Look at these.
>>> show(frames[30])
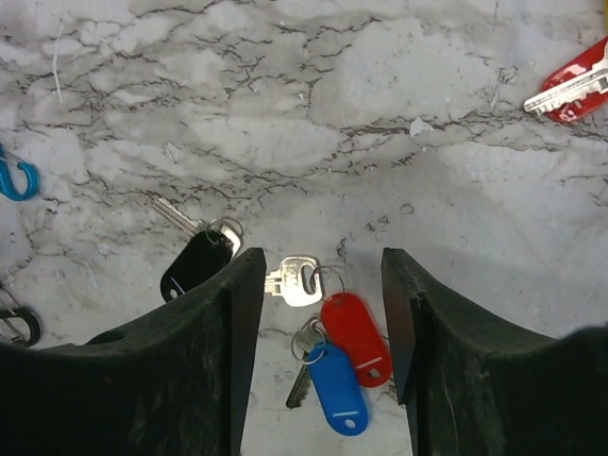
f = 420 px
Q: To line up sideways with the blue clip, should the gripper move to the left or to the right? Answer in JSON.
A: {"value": "left"}
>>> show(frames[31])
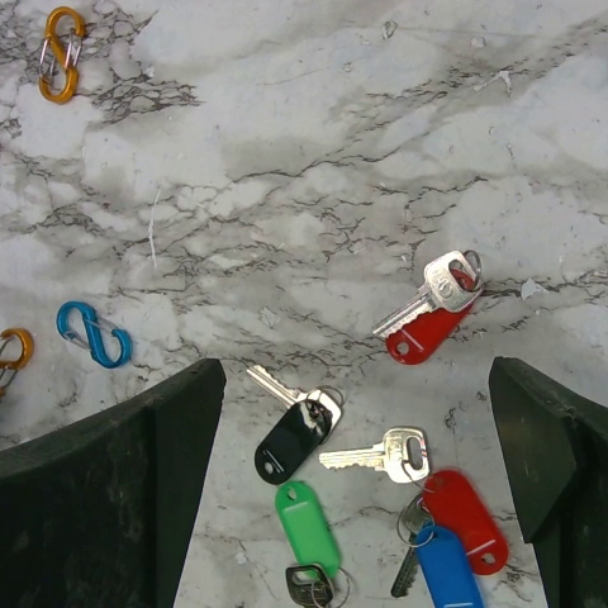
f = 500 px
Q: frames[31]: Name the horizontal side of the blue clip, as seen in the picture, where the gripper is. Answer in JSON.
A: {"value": "right"}
